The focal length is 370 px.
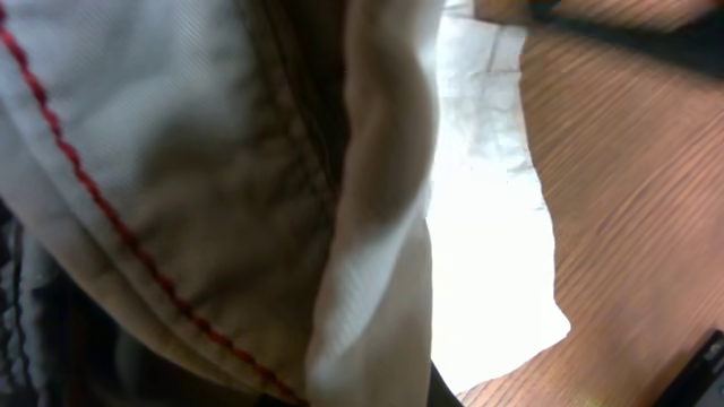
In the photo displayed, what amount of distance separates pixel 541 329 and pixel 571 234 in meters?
0.087

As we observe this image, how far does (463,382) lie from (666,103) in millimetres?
321

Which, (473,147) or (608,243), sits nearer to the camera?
(473,147)

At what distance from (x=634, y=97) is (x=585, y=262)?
157 mm

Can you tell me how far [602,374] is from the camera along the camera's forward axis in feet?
1.132

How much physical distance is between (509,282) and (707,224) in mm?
252

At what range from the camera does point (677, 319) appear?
0.373m

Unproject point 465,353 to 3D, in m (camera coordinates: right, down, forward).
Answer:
(0.081, 0.119, 0.292)

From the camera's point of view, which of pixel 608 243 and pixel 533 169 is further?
pixel 608 243

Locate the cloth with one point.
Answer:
(204, 170)

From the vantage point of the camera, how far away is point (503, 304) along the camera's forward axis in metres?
0.301

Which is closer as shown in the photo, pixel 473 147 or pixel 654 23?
pixel 654 23

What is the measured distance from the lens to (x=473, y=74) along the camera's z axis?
0.898 ft

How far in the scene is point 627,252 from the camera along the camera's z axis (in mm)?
343

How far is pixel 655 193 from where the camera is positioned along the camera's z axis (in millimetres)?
349

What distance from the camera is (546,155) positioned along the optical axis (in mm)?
305

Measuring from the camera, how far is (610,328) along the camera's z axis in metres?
0.343

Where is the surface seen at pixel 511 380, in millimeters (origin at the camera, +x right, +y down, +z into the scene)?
(126, 150, 310)
